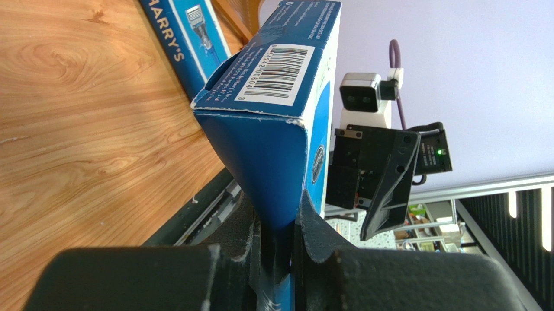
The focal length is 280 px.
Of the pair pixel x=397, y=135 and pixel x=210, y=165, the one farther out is pixel x=210, y=165.
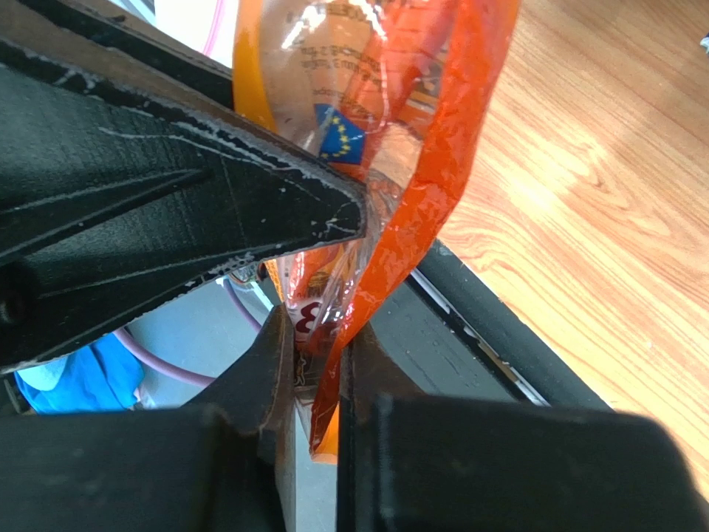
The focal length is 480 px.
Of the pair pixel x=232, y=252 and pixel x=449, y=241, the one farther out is pixel x=449, y=241.
